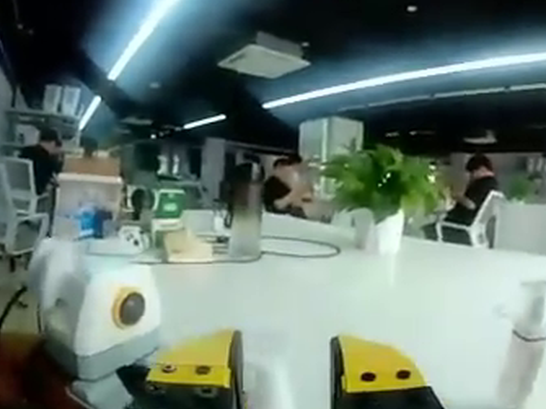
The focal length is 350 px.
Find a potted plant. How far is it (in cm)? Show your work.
Position in the image: (383, 184)
Endpoints: (352, 209), (430, 173)
Size in the image = √((430 − 352)² + (209 − 173)²) = 86 px
Physical size ≈ 24.8 cm
Distance = focal length × physical size / size in the image = 350 × 24.8 / 86 = 100.9 cm
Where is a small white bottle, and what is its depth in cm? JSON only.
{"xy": [532, 329], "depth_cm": 20.6}
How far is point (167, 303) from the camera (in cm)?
46.2
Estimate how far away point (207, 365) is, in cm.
8.2
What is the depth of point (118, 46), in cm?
390.6
